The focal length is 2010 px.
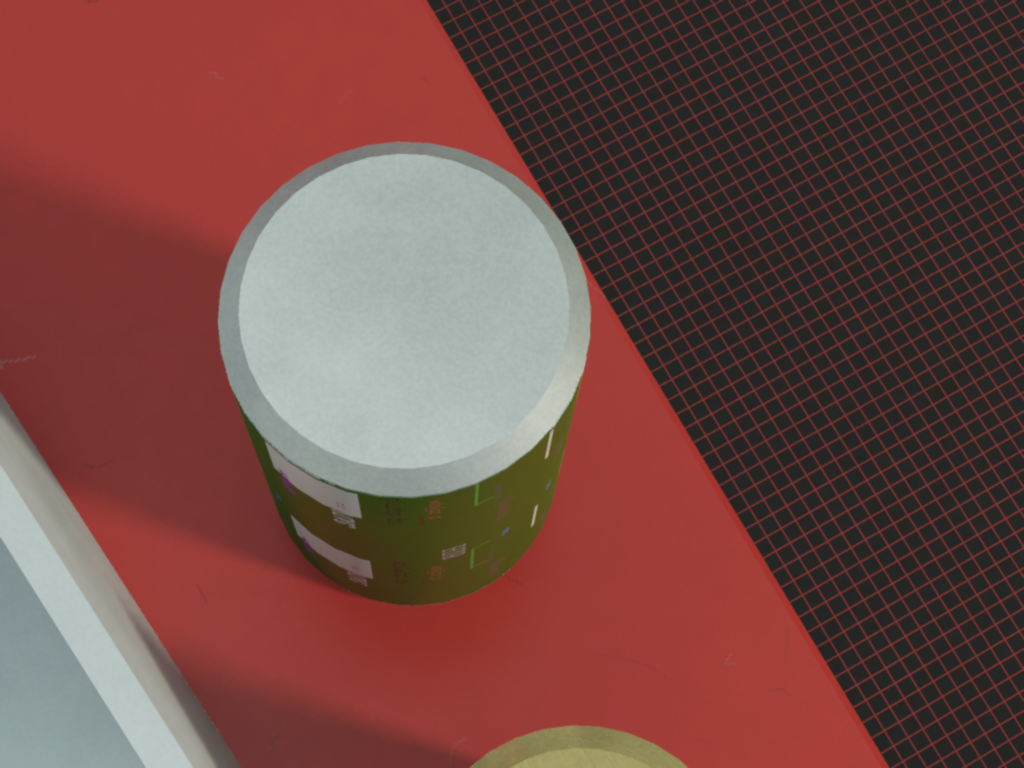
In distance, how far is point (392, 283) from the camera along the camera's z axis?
354 mm

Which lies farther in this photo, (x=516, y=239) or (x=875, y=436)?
(x=875, y=436)

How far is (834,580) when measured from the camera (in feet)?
4.521

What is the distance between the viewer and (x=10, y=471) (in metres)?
0.308

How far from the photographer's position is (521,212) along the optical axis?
358mm

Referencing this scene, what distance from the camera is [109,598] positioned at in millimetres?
356

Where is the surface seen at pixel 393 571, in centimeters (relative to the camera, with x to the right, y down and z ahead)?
(-2.5, 3.9, 41.6)

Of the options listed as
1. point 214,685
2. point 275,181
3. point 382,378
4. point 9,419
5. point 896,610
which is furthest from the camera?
point 896,610

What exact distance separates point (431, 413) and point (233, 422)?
134mm

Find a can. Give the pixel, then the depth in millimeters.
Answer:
[407,365], 350 millimeters

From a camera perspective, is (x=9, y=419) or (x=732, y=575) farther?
(x=732, y=575)

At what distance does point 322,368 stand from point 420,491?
27 mm

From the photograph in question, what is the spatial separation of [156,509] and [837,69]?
1.098 m

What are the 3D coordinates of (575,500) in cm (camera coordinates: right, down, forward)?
(1.5, 2.7, 46.9)

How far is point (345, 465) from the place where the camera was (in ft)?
1.134

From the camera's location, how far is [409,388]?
349mm

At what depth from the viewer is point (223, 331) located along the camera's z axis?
35.4 cm

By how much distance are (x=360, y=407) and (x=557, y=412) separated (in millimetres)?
34
